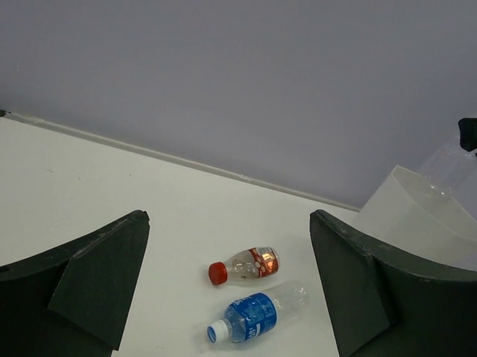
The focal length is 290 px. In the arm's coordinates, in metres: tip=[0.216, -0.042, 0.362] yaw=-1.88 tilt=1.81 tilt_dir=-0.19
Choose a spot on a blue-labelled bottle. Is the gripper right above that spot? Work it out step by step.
Blue-labelled bottle: pixel (250, 316)
Spot straight below the gripper: below the image
Offset right in the image ≈ 0.166 m
Offset up in the image ≈ 0.136 m
Image right, in the arm's axes = (cos(yaw), sin(yaw)) = (cos(-1.88), sin(-1.88)) = (-0.304, -0.953)
Image up, in the arm's axes = (-sin(yaw), cos(yaw)) = (0.953, -0.304)
Move = offset right · image right + offset up · image up = 0.166 · (-0.304, -0.953) + 0.136 · (0.953, -0.304) = (0.079, -0.200) m
Target = tip + move = (0.216, -0.042) + (0.079, -0.200) = (0.295, -0.242) m
Length of the move = √(0.079² + (-0.200)²) = 0.215 m
Lined up (within 0.02 m)? 0.215 ≥ 0.02, so no
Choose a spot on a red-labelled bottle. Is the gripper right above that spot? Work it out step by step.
Red-labelled bottle: pixel (256, 263)
Spot straight below the gripper: below the image
Offset right in the image ≈ 0.188 m
Offset up in the image ≈ 0.256 m
Image right, in the arm's axes = (cos(yaw), sin(yaw)) = (cos(-1.88), sin(-1.88)) = (-0.304, -0.953)
Image up, in the arm's axes = (-sin(yaw), cos(yaw)) = (0.953, -0.304)
Move = offset right · image right + offset up · image up = 0.188 · (-0.304, -0.953) + 0.256 · (0.953, -0.304) = (0.187, -0.257) m
Target = tip + move = (0.216, -0.042) + (0.187, -0.257) = (0.403, -0.299) m
Length of the move = √(0.187² + (-0.257)²) = 0.318 m
Lined up (within 0.02 m)? 0.318 ≥ 0.02, so no
